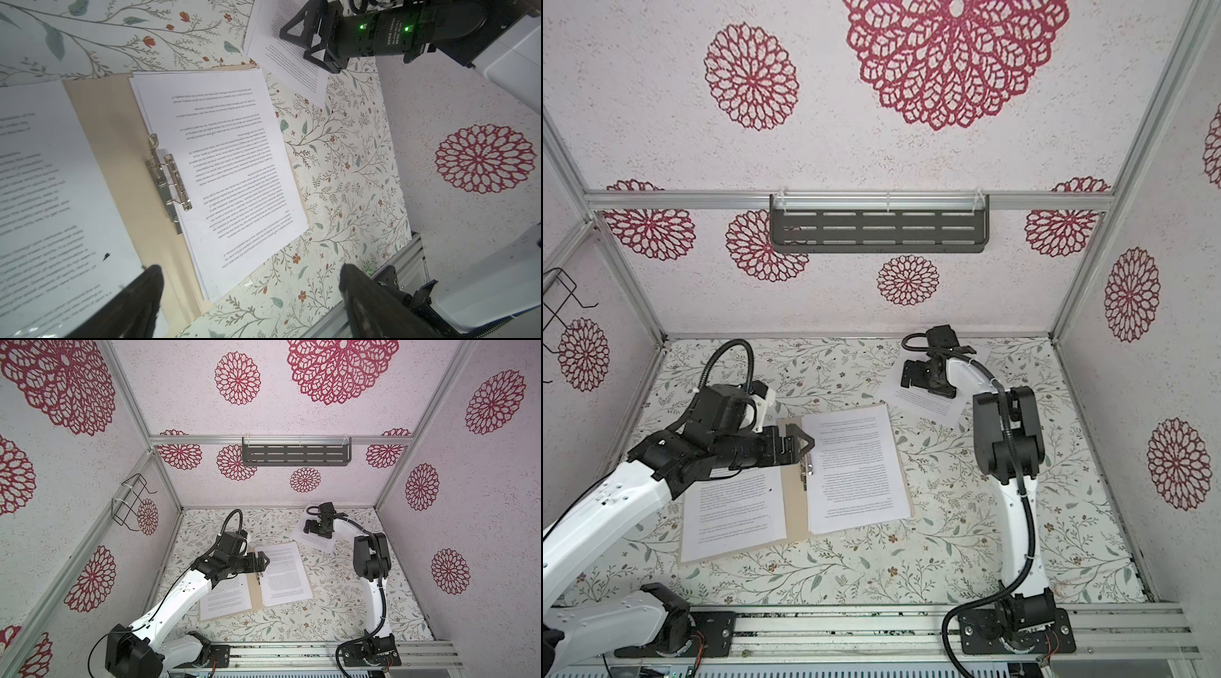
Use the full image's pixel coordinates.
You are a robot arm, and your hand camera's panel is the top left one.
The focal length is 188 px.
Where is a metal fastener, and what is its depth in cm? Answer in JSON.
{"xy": [168, 181], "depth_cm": 24.7}
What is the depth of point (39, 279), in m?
0.183
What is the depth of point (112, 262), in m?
0.212
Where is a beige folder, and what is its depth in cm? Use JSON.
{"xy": [111, 140], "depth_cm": 22.5}
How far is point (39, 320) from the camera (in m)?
0.179
